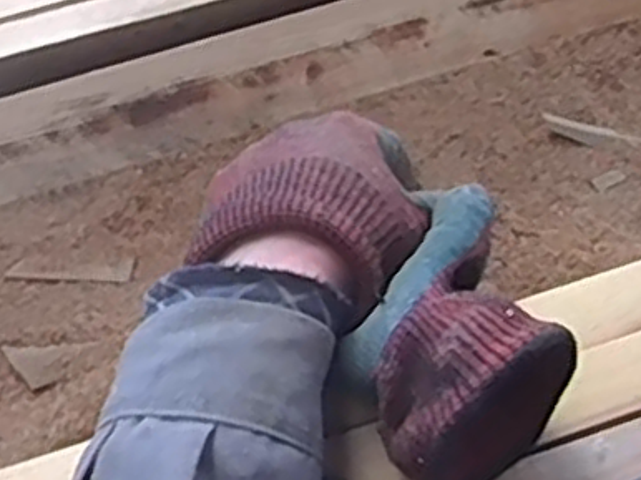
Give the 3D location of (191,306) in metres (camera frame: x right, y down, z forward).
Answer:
(-0.050, 0.026, 0.388)

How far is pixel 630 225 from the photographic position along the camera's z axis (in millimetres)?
1036

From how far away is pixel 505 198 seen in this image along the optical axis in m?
1.056

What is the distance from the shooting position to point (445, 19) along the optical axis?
1.734ft

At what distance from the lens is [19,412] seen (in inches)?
36.50

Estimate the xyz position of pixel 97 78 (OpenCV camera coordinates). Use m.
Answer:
(-0.115, -0.083, 0.508)

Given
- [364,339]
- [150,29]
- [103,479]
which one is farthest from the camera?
[150,29]

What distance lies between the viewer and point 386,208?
433 millimetres

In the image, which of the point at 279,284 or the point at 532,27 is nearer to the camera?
the point at 279,284

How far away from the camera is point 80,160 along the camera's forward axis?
512 mm

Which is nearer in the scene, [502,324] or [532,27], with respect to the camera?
[502,324]

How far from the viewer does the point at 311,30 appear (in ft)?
1.713

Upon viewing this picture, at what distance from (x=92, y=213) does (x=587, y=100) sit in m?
0.551

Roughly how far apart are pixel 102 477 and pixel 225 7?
0.271 metres

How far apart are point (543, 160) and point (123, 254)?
17.92 inches

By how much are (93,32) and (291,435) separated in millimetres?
259

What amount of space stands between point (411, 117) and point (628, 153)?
0.772 ft

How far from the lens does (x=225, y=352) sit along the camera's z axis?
14.48 inches

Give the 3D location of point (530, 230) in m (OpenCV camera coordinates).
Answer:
(0.217, -0.011, 1.033)

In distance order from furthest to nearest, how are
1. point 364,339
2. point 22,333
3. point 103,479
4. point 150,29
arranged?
point 22,333 > point 150,29 > point 364,339 > point 103,479

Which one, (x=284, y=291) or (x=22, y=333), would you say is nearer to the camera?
(x=284, y=291)

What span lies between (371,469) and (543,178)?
70.1 cm

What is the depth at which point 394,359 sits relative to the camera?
0.375 meters
